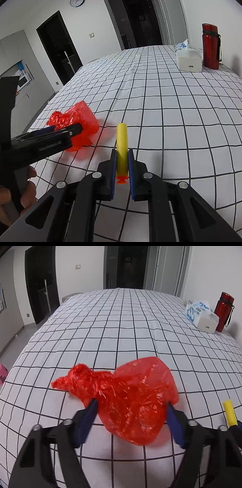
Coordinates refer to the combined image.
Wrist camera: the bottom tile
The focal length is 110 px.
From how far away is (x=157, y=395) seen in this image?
0.10 metres

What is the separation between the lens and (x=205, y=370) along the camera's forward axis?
7.65 inches

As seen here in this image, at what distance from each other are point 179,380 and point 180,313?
37.4 cm

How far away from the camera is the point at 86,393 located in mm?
115

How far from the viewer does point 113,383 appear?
0.367 feet

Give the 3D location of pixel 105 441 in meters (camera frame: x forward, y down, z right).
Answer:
(0.118, 0.090, -0.021)

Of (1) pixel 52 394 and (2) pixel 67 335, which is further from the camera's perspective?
(2) pixel 67 335

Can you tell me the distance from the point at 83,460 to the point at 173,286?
2129mm

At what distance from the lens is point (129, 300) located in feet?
1.58

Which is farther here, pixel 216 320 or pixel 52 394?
pixel 216 320

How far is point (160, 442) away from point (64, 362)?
0.691 ft

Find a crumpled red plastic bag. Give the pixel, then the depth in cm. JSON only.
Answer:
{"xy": [130, 395], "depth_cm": 10.3}

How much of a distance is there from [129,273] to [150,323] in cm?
328.4

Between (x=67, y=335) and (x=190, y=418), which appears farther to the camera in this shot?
(x=67, y=335)

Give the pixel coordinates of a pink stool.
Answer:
(0,372)

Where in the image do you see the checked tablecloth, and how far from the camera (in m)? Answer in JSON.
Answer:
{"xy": [130, 324], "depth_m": 0.302}

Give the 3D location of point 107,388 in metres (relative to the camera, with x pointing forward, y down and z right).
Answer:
(0.109, 0.021, -0.013)

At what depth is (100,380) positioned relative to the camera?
118 mm

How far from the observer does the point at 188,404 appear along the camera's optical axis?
0.484 ft

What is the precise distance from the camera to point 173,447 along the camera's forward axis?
0.11 m
